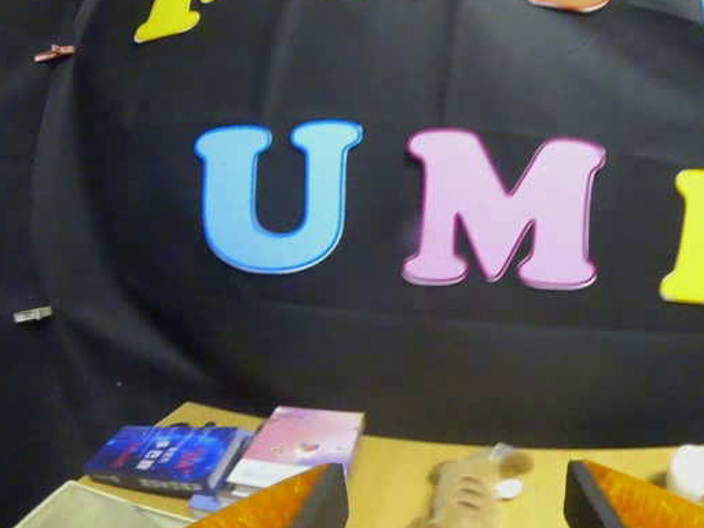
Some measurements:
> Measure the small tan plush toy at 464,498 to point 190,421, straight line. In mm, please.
about 666 millimeters
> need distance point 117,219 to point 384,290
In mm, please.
about 697 millimeters
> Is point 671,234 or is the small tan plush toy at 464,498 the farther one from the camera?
point 671,234
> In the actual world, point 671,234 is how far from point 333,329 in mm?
about 692 millimeters
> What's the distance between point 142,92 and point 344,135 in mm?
about 559 millimeters
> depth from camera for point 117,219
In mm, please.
about 1010 millimeters
